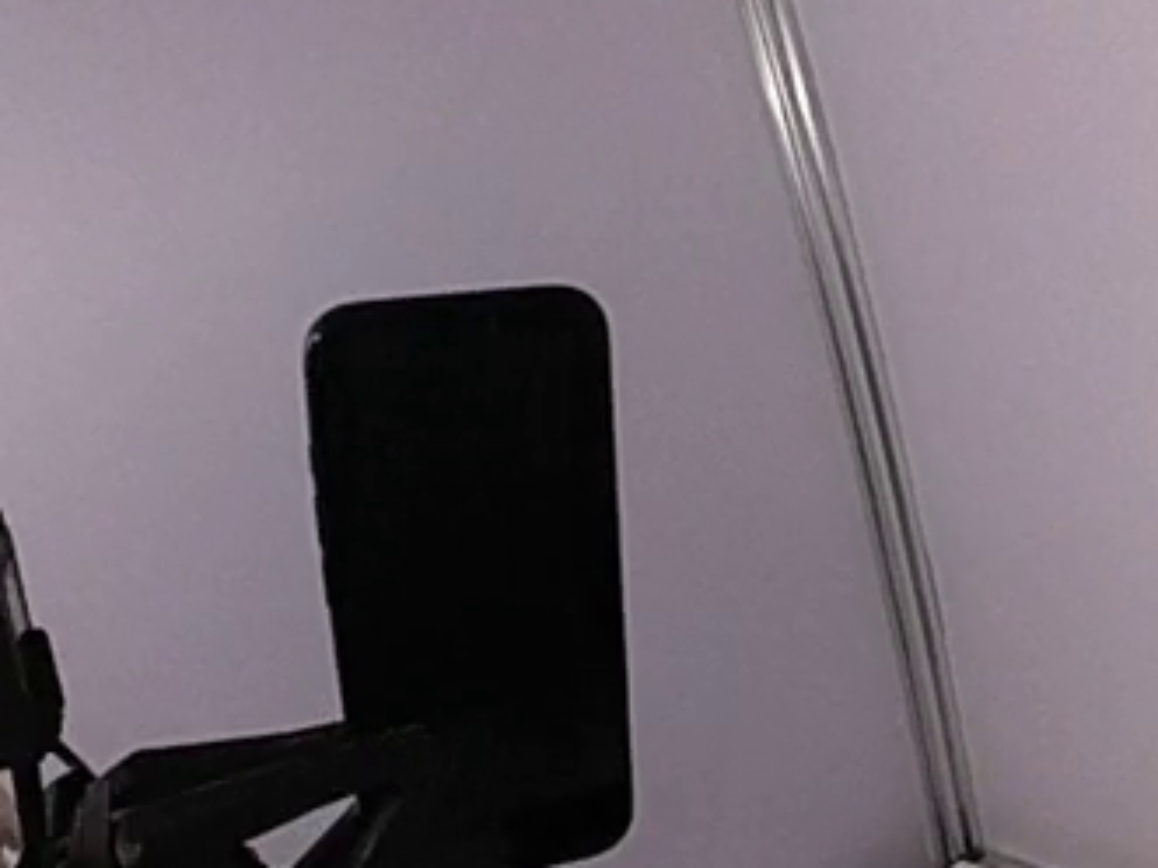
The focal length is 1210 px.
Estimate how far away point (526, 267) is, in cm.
81.5
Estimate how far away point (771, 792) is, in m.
0.925
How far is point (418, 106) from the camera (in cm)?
77.1
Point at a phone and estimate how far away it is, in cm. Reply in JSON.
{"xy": [456, 411], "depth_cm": 26.7}
